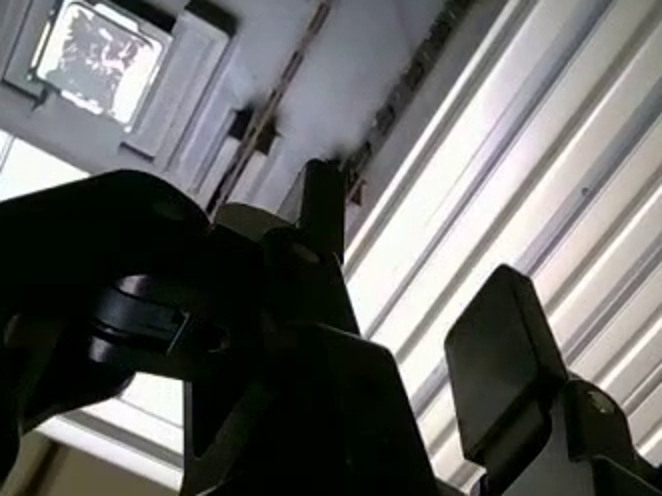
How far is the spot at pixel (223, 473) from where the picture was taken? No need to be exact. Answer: 9cm
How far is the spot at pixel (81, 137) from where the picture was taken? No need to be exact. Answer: 28cm
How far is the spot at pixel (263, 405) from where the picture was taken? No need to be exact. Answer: 9cm
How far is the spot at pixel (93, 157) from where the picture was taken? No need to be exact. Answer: 29cm
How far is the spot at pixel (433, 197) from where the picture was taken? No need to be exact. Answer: 30cm
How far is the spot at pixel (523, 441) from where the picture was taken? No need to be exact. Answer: 12cm
